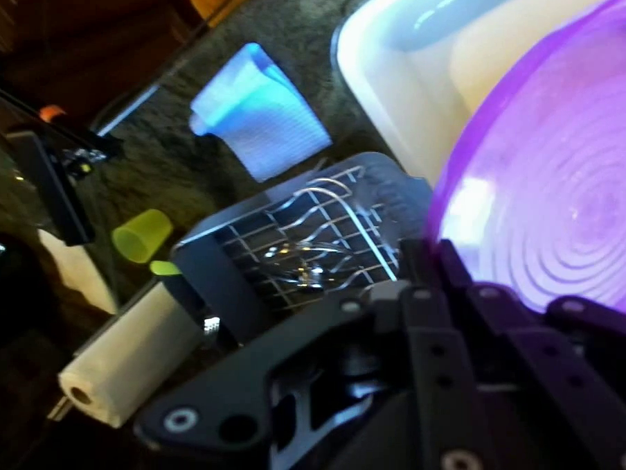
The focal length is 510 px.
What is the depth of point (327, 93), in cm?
68.8
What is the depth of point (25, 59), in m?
1.23
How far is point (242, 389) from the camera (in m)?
0.09
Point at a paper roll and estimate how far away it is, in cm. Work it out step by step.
Position in the image: (127, 355)
Endpoints: (102, 329), (160, 385)
Size in the image = sqrt((160 - 102)^2 + (385 - 329)^2) = 81 px
Real size: about 14.3 cm
Distance from the camera = focal length * real size / size in the image = 510 * 14.3 / 81 = 90.0 cm
